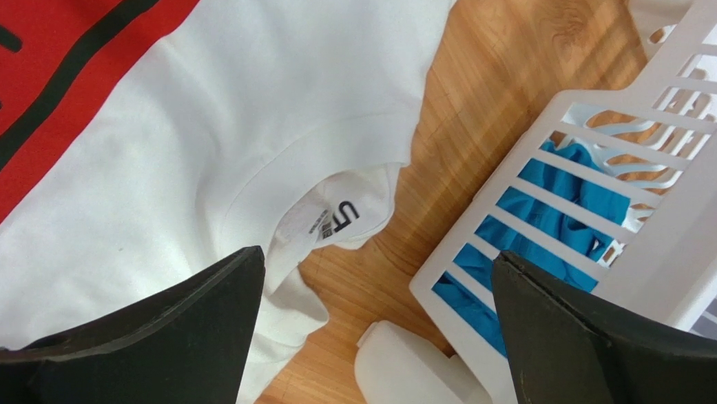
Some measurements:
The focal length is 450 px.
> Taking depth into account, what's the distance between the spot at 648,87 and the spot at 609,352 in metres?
Approximately 0.198 m.
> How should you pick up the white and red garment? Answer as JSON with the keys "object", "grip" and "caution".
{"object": "white and red garment", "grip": "pinch a fold of the fabric gently between both fingers", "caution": "lift slowly so the loose cloth does not snag on the basket"}
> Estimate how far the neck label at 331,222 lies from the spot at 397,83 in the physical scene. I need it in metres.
Approximately 0.077 m.
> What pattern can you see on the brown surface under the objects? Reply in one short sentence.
It has a wood-grain pattern.
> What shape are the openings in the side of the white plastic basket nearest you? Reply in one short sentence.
They are long, narrow slots with straight bars between them.
